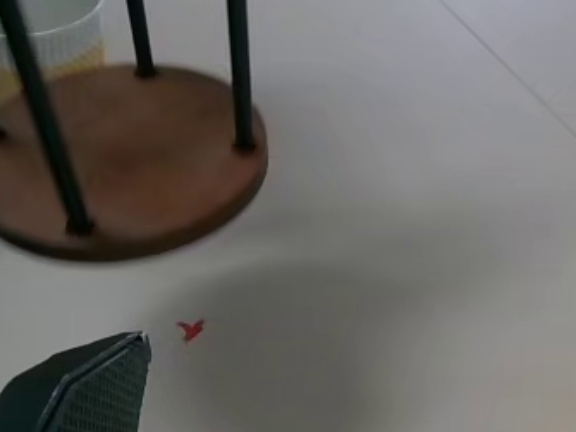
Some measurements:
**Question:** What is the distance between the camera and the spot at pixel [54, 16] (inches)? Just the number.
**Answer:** 14.4

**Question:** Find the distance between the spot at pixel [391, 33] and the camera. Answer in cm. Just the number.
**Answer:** 48.5

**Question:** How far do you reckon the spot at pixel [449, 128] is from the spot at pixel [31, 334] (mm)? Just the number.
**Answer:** 265

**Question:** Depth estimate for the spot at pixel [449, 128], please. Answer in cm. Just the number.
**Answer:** 41.8

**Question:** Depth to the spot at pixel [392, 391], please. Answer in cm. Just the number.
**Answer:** 29.1

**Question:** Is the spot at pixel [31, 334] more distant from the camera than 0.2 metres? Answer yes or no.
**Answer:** yes

